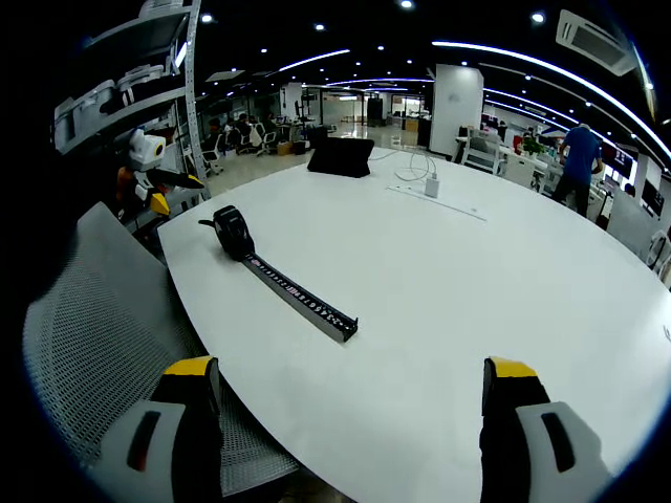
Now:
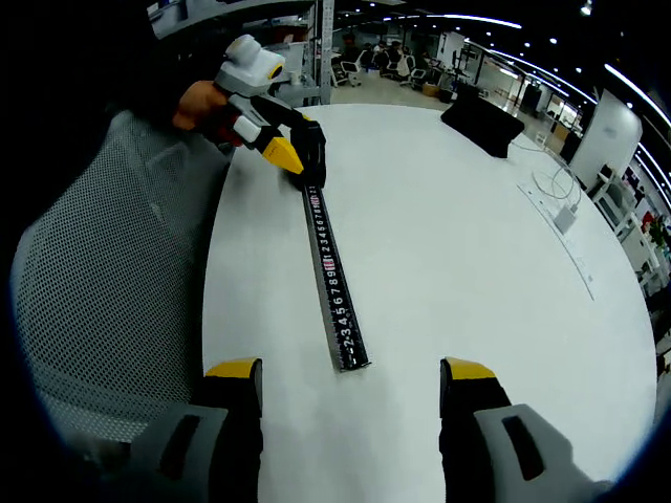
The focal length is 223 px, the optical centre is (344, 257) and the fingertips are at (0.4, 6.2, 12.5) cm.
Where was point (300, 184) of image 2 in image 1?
[238, 258]
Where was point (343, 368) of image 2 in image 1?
[345, 339]
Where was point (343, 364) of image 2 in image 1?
[341, 332]
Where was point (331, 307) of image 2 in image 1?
[311, 309]
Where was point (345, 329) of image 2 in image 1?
[328, 316]
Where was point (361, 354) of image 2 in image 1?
[349, 322]
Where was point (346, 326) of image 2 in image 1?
[327, 314]
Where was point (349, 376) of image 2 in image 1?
[351, 341]
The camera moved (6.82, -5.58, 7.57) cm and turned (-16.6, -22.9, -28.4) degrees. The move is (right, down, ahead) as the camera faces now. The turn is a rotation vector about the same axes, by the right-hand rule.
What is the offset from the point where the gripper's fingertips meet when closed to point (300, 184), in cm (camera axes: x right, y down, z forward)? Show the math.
In image 1: (238, 258)
Lens distortion: too large to triangulate
Depth by eye: about 29.1 cm
Right of the camera: about -6.0 cm
Down from the camera: about -10.0 cm
From the fingertips = (right, down, depth) - fingertips = (-6.0, -10.0, 29.1) - (0.4, 6.2, 12.5) = (-6.4, -16.2, 16.6) cm
Between the fingers? no
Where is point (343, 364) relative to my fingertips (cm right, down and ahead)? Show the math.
In image 1: (341, 332)
Lens distortion: small
Without the rotation = (341, 332) rotated by (16.6, 22.9, 28.4) degrees = (408, 280)
Shift in y = 280 - 364 = -84 px
Pixels from centre = 280 - 257 = 23 px
Depth = (focal length * move down - pixels from centre * move ahead) / shift = (223 * (-5.58) - 23 * 7.57) / (-84) = (-1244.34 - 174.11) / (-84) = -1418.45 / (-84) = 16.9 cm
Right of the camera: about -0.1 cm
Down from the camera: about 8.8 cm
From the fingertips = (right, down, depth) - fingertips = (-0.1, 8.8, 16.9) - (0.4, 6.2, 12.5) = (-0.5, 2.6, 4.4) cm
Between the fingers? no
